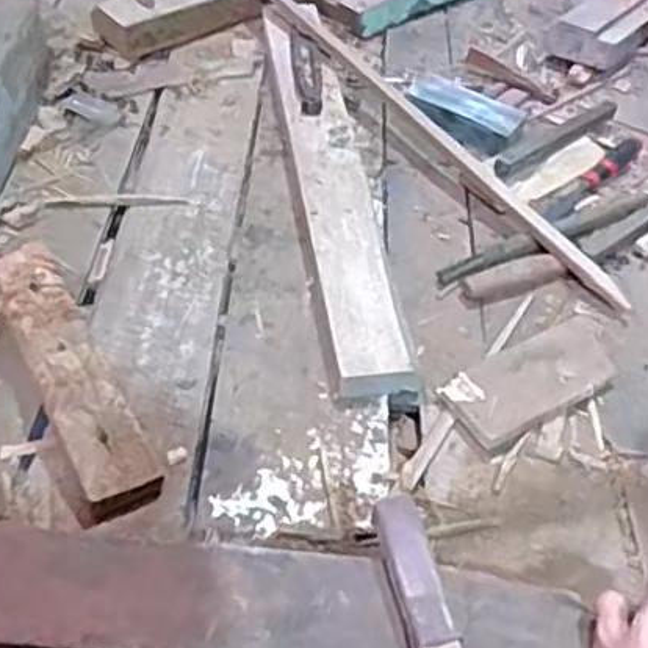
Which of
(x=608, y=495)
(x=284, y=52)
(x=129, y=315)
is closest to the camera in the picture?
(x=608, y=495)

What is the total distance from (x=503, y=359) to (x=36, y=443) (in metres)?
0.476

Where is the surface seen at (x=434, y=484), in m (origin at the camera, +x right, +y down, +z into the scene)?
(0.105, 0.152, 0.835)

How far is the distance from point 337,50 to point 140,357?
2.046 ft

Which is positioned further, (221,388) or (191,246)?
(191,246)

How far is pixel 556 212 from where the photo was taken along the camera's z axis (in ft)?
3.675

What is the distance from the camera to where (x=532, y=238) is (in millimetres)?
1069

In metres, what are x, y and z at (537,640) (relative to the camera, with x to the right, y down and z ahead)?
(0.142, 0.210, 0.586)

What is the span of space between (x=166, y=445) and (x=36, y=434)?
12.8cm

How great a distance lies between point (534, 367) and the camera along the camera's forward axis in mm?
903

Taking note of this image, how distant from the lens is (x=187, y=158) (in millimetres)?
1182

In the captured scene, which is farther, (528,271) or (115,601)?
(528,271)

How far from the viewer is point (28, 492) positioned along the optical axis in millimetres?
825

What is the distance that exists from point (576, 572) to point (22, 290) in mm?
603

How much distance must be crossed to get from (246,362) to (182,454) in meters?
0.130

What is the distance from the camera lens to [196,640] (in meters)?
0.575

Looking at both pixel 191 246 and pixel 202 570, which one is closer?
pixel 202 570

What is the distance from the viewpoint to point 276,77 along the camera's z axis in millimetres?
1278

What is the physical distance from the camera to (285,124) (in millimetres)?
1192

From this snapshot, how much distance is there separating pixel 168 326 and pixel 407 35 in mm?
747

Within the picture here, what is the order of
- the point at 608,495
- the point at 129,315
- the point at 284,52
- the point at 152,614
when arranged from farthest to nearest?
the point at 284,52, the point at 129,315, the point at 608,495, the point at 152,614

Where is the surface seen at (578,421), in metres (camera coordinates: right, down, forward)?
(0.261, 0.100, 0.888)

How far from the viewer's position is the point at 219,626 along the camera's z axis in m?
0.580
